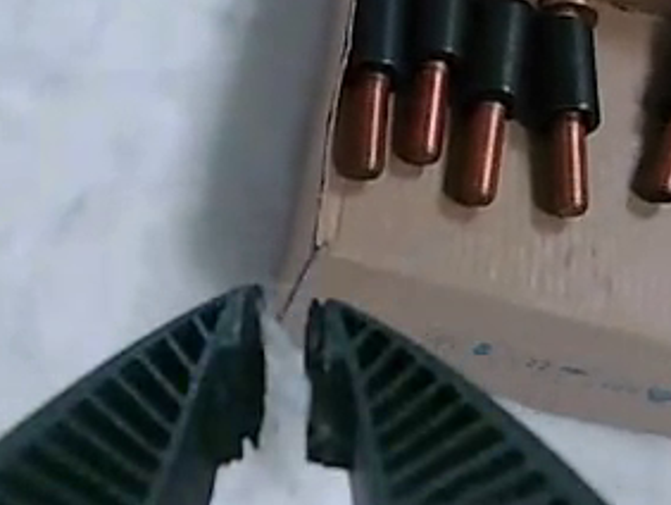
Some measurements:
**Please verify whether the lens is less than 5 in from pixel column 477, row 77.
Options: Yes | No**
No

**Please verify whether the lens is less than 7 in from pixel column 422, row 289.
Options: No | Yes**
No

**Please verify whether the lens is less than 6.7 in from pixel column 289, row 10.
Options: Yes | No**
No

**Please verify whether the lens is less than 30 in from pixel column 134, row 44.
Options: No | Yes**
Yes

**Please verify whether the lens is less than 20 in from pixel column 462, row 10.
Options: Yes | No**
Yes

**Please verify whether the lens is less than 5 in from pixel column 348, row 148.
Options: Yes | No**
No

